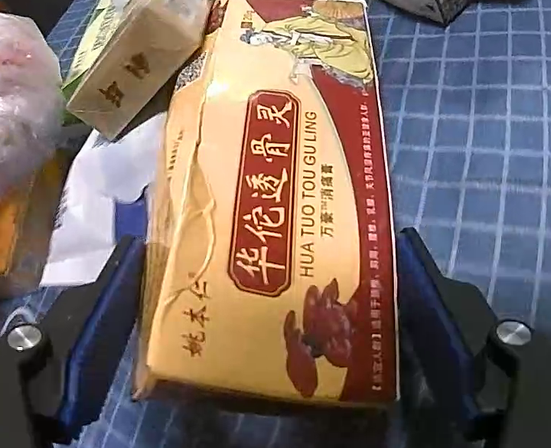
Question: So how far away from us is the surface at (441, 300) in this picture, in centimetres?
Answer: roughly 9.2 cm

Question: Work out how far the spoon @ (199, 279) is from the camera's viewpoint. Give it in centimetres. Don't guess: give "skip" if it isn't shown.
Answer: skip

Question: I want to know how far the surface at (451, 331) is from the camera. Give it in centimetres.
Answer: roughly 8.4 cm

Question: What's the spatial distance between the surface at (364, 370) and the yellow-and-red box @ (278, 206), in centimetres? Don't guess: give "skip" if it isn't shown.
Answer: roughly 4.3 cm

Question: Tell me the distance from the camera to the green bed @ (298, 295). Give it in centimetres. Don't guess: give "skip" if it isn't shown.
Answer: skip

